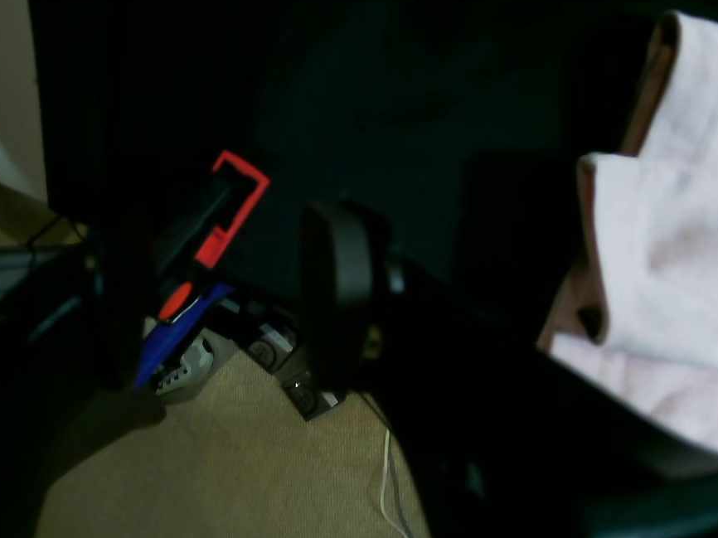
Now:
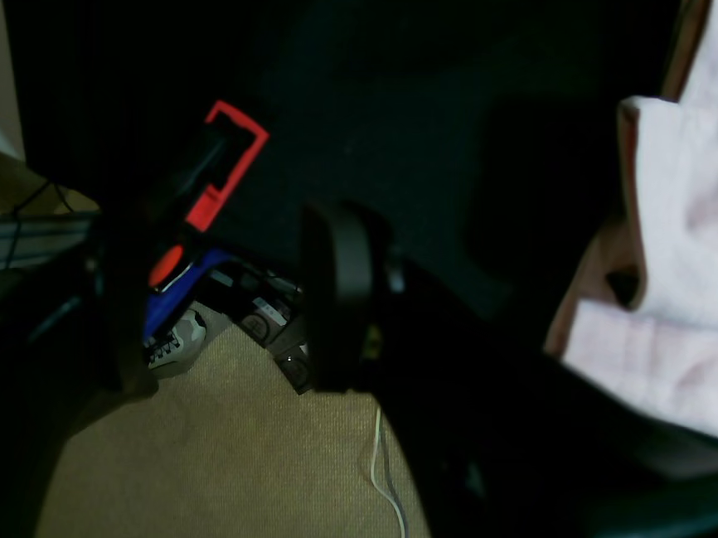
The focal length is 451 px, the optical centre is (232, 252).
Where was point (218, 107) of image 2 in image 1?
[223, 156]
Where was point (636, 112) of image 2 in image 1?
[593, 166]
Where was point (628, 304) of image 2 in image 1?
[595, 337]
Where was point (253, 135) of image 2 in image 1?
[255, 182]
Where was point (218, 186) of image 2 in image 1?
[224, 228]
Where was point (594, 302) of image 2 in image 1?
[568, 335]
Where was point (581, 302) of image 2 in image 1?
[556, 336]
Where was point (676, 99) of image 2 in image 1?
[635, 152]
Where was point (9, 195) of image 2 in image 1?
[24, 225]
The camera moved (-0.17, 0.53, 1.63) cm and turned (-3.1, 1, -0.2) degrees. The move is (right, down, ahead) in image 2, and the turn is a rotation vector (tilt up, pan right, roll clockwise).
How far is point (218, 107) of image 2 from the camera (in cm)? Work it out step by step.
Match in image 1: (223, 156)
Lens distortion: small
Without the rotation = (223, 156) rotated by (3.1, -1, 0.2) degrees = (215, 130)
Parallax in y = 130 - 107 = 23 px
Pixels from centre = 130 - 252 = -122 px
Depth = (focal length × move down - pixels from centre × move ahead) / parallax = (451 × 0.53 - (-122) × 1.63) / 23 = (239.03 - (-198.86)) / 23 = 437.89 / 23 = 19.0 cm
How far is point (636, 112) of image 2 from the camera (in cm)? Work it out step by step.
Match in image 1: (593, 166)
Lens distortion: small
Without the rotation = (593, 166) rotated by (3.1, -1, 0.2) degrees = (585, 143)
Parallax in x = 585 - 636 = -51 px
Pixels from centre = 585 - 232 = 353 px
Depth = (focal length × move right - pixels from centre × move ahead) / parallax = (451 × (-0.17) - 353 × 1.63) / (-51) = (-76.67 - 575.39) / (-51) = -652.06 / (-51) = 12.8 cm
